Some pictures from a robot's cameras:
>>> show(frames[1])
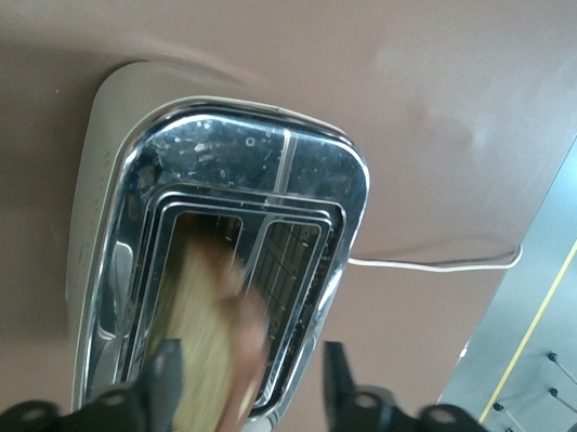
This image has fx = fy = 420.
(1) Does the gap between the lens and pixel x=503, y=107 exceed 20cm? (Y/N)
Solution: Y
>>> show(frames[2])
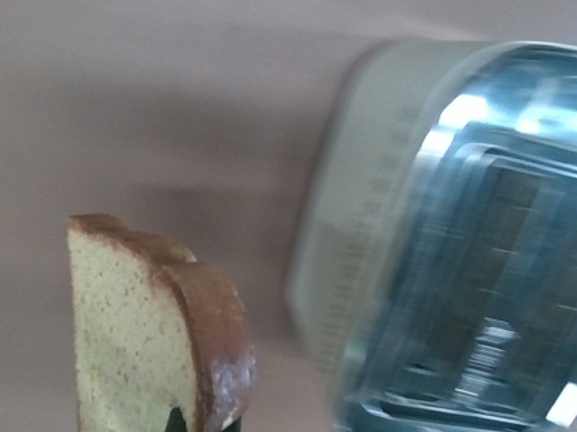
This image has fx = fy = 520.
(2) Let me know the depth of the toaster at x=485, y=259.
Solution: 27.5cm
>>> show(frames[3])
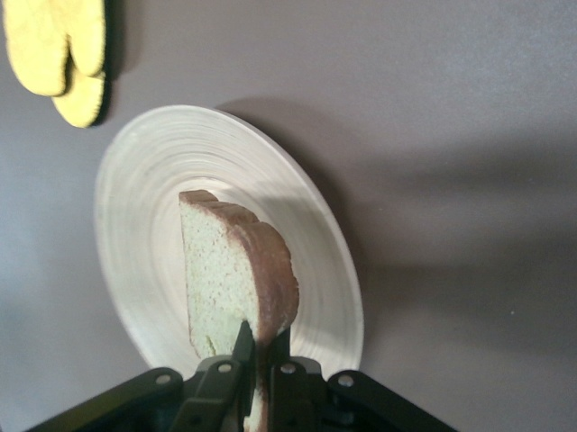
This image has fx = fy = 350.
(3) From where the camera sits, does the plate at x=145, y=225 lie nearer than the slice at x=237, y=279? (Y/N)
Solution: N
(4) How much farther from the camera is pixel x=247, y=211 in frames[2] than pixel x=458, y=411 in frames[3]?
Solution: 18.7cm
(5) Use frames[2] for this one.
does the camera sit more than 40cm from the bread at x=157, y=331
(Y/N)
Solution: N
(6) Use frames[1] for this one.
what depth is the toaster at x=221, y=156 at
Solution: 20.5cm
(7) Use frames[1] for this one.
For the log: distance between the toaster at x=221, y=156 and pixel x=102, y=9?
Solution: 19.4cm
